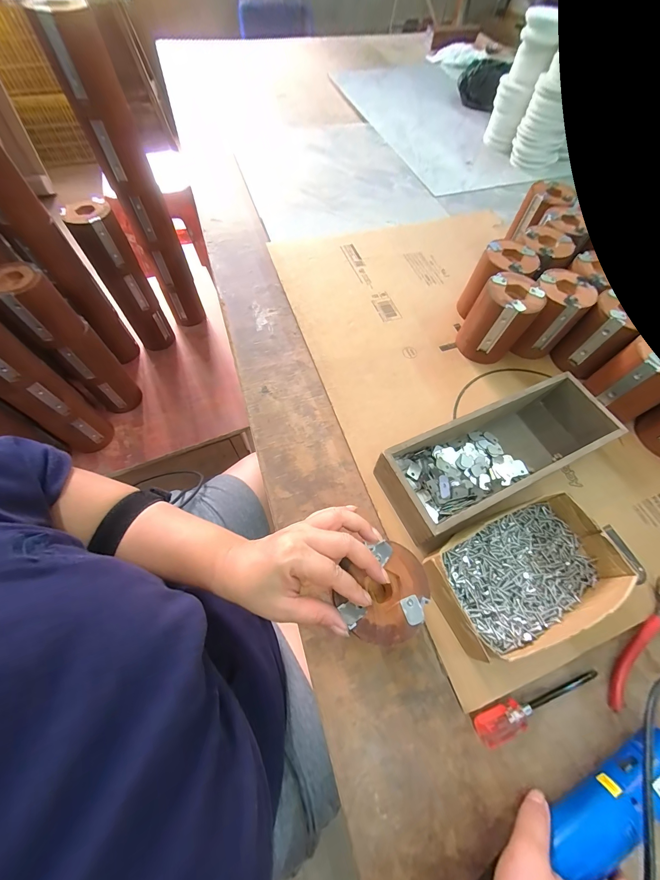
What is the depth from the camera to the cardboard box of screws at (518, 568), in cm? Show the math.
Edge pixels: (452, 633), (608, 537)
Real size across the view ≈ 19.0 cm
Size in pixels = √((608 − 452)² + (633 − 537)²) = 183 px
Focal length ≈ 310 px
Distance from the camera = focal length × real size ÷ size in pixels = 310 × 19.0 ÷ 183 = 32.2 cm
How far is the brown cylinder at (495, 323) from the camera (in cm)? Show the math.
Edge pixels: (527, 277), (467, 358)
Real size across the view ≈ 14.8 cm
Size in pixels = √((527 − 467)² + (358 − 277)²) = 101 px
Distance from the camera = focal length × real size ÷ size in pixels = 310 × 14.8 ÷ 101 = 45.4 cm
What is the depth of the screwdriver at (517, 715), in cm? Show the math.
Edge pixels: (477, 734), (597, 674)
Real size across the view ≈ 12.9 cm
Size in pixels = √((597 − 477)² + (734 − 674)²) = 134 px
Distance from the camera = focal length × real size ÷ size in pixels = 310 × 12.9 ÷ 134 = 29.8 cm
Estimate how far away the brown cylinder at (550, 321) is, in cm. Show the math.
Edge pixels: (580, 277), (510, 352)
Real size across the view ≈ 15.3 cm
Size in pixels = √((580 − 510)² + (352 − 277)²) = 103 px
Distance from the camera = focal length × real size ÷ size in pixels = 310 × 15.3 ÷ 103 = 46.0 cm
